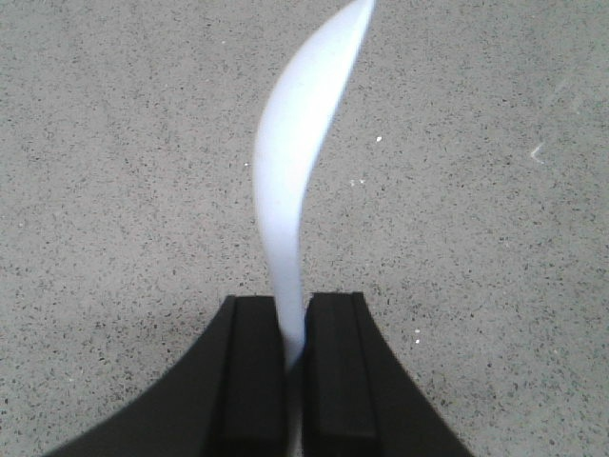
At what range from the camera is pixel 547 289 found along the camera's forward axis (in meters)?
0.341

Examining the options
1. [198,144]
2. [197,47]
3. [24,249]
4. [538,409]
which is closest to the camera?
[538,409]

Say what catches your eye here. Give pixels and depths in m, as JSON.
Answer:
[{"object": "spoon", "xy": [290, 190], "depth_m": 0.094}]

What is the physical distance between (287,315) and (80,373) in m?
0.267

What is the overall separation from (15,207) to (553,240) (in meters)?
0.407

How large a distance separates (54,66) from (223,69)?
5.90 inches

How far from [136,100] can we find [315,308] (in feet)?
1.171

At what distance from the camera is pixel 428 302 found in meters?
0.337

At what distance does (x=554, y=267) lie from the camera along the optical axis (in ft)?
1.146

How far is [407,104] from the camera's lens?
41.5cm

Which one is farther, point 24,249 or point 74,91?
point 74,91

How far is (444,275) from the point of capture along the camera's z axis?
345 millimetres

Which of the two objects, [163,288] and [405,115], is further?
[405,115]

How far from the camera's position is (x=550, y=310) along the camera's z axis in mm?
335

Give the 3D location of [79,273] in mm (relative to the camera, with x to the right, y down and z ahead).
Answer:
(-153, 45, 339)

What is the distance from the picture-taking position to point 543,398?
309mm

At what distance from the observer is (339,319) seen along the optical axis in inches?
3.93

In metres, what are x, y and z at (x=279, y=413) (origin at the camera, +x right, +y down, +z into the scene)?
(-0.002, 0.034, 0.078)
